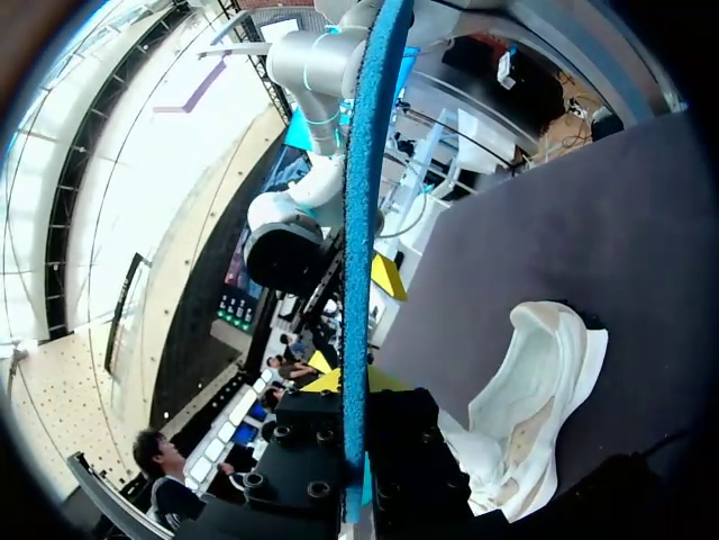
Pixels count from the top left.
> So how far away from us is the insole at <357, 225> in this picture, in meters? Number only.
0.054
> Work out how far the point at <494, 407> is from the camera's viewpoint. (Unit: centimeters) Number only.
18.2
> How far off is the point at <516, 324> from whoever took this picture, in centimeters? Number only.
18.8
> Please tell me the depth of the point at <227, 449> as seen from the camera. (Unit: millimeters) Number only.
4549
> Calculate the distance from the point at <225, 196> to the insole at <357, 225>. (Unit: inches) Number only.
266.3
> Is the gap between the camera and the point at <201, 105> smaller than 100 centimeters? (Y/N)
N
